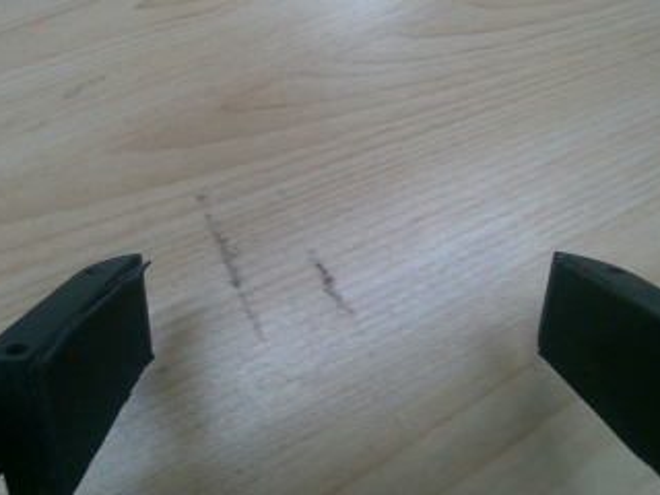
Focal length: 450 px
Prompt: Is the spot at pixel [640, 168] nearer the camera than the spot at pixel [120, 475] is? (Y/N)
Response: N.

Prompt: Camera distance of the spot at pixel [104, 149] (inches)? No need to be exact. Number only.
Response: 5

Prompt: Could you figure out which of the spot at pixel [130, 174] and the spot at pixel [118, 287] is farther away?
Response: spot at pixel [130, 174]

